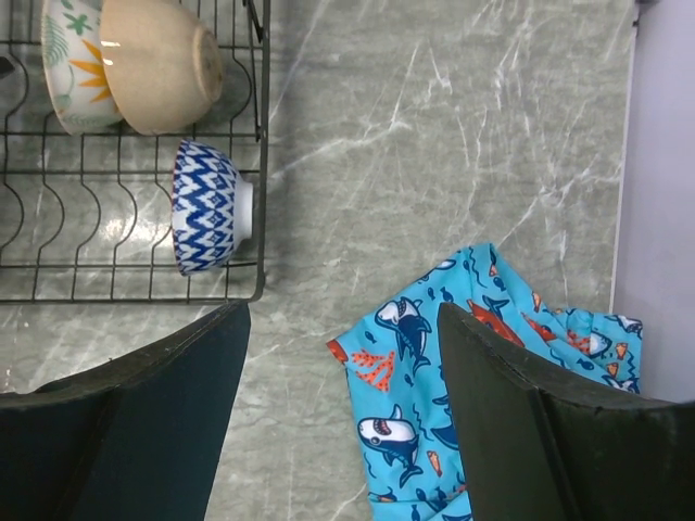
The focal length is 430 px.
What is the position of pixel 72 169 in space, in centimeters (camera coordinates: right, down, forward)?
(-27.7, -8.6, 41.3)

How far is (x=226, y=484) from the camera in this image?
41.6cm

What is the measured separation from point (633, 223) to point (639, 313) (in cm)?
9.8

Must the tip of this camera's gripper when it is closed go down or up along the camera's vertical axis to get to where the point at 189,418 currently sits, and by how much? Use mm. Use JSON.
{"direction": "down", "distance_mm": 18}

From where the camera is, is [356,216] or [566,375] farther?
[356,216]

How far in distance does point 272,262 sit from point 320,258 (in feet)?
0.162

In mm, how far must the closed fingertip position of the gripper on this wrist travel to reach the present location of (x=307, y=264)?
289

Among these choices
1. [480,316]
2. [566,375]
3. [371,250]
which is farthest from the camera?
[371,250]

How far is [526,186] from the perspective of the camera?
17.94 inches

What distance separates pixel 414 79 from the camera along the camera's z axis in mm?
455

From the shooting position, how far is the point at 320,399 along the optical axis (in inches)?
16.82

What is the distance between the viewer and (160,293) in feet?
1.381

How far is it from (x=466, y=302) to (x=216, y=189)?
0.856 feet

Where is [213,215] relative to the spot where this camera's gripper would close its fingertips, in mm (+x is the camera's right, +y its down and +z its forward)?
(-103, -51, 175)

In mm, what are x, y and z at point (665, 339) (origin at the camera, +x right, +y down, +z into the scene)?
(304, 80, 415)

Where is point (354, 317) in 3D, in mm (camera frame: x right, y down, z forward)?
(-1, 60, 435)

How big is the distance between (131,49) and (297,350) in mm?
294

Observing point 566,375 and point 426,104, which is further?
point 426,104

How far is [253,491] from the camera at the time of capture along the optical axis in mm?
417

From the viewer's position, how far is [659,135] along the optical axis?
1.492ft

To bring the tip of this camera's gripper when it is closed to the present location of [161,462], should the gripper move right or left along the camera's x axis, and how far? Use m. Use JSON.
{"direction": "left", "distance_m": 0.033}

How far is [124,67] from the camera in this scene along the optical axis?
1.055 feet

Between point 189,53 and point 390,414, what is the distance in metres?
0.350

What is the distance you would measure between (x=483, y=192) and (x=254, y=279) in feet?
0.835

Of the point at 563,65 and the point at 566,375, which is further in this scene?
the point at 563,65

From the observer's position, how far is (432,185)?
0.449 metres

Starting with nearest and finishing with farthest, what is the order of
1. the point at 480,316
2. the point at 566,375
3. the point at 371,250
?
the point at 566,375
the point at 480,316
the point at 371,250
